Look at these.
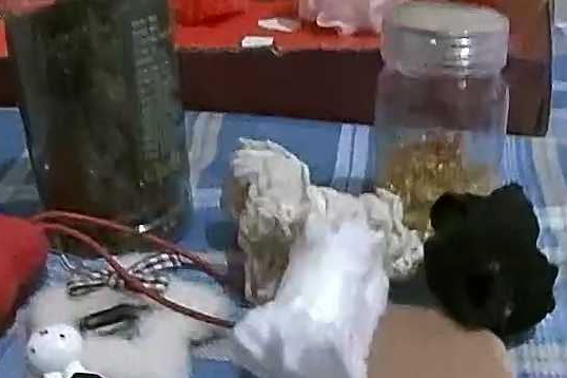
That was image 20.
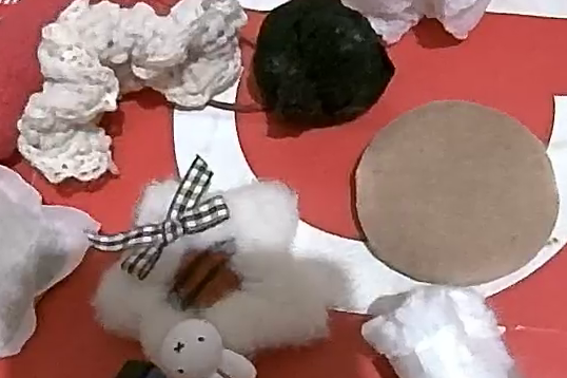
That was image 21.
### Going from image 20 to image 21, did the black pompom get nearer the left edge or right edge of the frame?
left edge

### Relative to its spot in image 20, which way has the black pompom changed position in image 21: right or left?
left

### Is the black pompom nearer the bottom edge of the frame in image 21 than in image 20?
no

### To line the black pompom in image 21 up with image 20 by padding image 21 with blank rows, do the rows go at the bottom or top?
top

